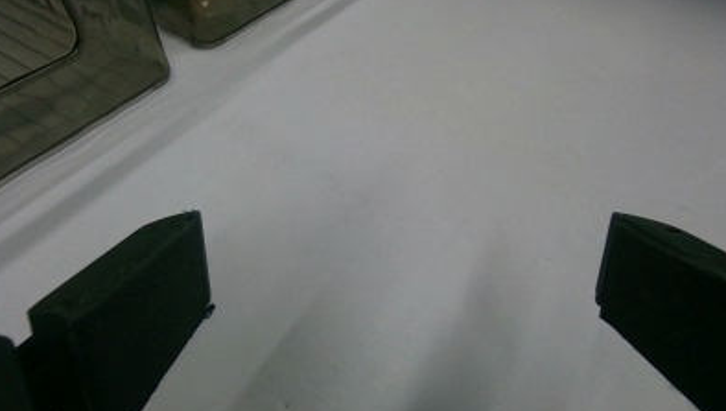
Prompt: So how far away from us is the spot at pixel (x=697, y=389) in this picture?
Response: Approximately 65mm.

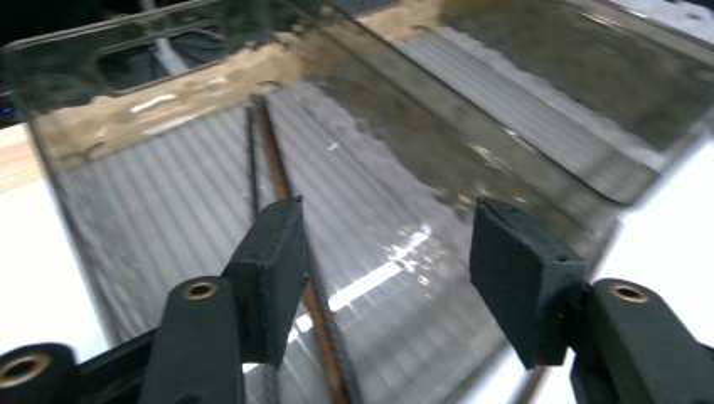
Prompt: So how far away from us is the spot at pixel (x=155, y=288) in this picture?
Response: Approximately 192mm.

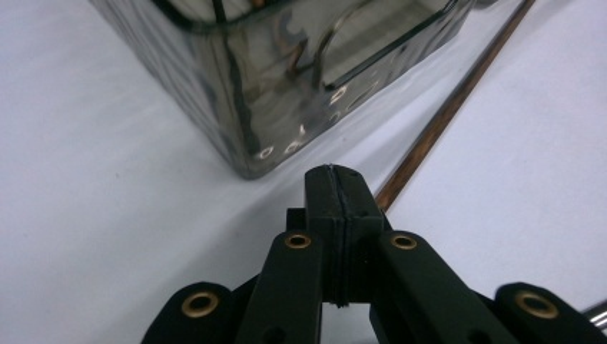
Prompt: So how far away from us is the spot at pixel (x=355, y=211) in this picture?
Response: Approximately 78mm.

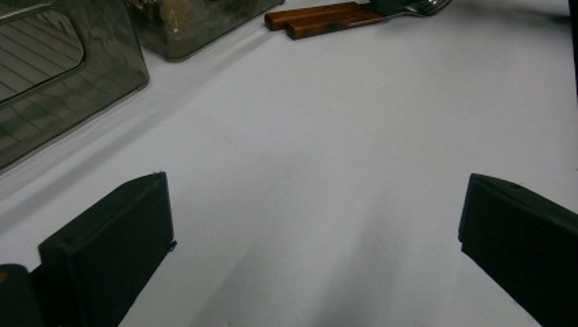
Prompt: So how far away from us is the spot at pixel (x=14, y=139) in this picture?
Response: Approximately 140mm.

